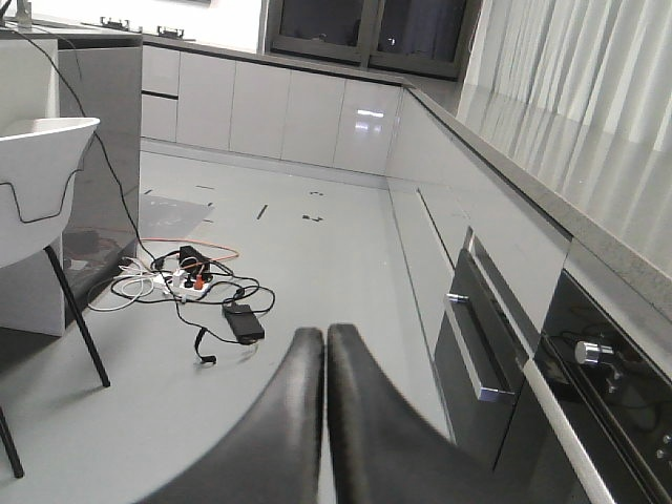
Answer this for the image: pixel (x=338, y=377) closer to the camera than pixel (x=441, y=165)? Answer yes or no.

Yes

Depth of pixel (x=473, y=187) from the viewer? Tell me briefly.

Around 1.48 m.

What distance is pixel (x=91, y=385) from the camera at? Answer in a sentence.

It's about 1.50 m away.

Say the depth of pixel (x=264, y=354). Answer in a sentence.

The camera is 1.75 m from pixel (x=264, y=354).

